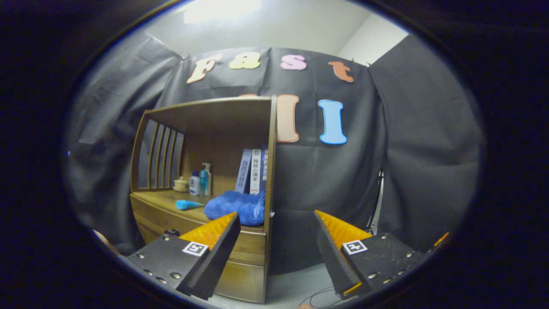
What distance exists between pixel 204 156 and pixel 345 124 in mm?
830

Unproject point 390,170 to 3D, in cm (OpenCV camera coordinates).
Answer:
(71.5, 7.3, 68.4)

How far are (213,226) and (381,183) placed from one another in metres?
0.997

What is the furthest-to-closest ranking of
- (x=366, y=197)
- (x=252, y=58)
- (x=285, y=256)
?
(x=252, y=58) > (x=366, y=197) > (x=285, y=256)

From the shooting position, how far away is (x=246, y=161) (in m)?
0.515

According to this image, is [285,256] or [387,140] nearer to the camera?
[285,256]

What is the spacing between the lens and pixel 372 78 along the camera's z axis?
2.598 feet

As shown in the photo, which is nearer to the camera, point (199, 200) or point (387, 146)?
point (199, 200)

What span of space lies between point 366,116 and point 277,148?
0.626 meters

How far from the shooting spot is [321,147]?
2.350ft

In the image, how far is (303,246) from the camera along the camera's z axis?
0.624 metres

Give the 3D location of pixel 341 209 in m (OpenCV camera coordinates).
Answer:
(0.351, 0.317, 0.686)

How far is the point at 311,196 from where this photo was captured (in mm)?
669

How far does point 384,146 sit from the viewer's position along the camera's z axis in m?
0.727

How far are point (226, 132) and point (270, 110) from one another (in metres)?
0.341

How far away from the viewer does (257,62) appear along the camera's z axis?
0.784 metres

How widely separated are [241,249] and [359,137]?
2.727 feet

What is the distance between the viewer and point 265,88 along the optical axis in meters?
0.759

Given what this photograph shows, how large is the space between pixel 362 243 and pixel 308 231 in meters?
0.690

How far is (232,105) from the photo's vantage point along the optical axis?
398mm

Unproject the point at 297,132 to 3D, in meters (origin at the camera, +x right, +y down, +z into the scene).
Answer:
(0.100, -0.168, 0.722)

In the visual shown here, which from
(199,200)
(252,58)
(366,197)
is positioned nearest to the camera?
(199,200)
